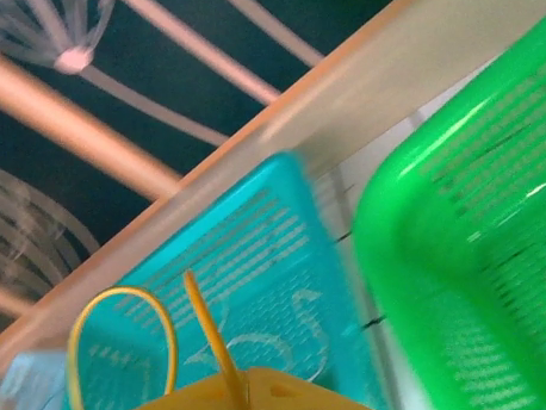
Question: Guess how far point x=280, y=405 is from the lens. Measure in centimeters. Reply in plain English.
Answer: The z-distance from the camera to point x=280, y=405 is 7.4 centimeters.

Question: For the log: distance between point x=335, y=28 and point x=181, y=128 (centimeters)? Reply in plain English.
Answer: distance from point x=335, y=28 to point x=181, y=128 is roughly 17.7 centimeters

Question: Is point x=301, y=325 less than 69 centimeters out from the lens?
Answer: Yes

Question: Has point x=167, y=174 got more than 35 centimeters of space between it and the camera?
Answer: Yes

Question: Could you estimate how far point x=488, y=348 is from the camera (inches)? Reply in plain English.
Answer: The camera is separated from point x=488, y=348 by 11.4 inches.

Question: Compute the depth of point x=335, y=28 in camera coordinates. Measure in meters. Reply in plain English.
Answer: The camera sees point x=335, y=28 at a depth of 0.424 meters.

